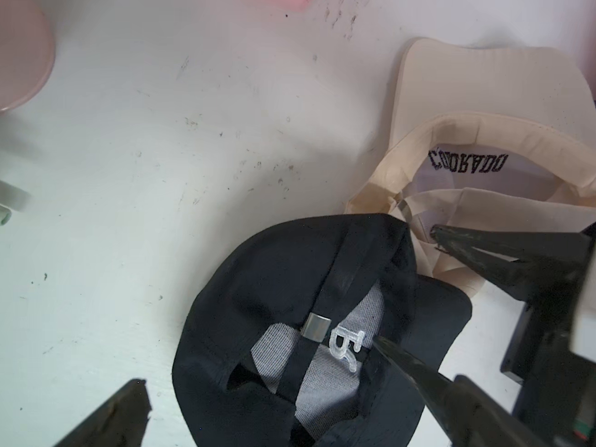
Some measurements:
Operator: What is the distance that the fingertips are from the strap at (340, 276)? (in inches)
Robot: around 4.3 in
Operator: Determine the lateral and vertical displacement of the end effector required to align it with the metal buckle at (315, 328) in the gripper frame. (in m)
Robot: right 0.011 m; down 0.071 m
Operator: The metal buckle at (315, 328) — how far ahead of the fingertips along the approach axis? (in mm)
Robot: around 95 mm
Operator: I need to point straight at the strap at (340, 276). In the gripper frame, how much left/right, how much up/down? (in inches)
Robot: right 1.0 in; down 1.3 in
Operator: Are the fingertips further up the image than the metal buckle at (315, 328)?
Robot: no
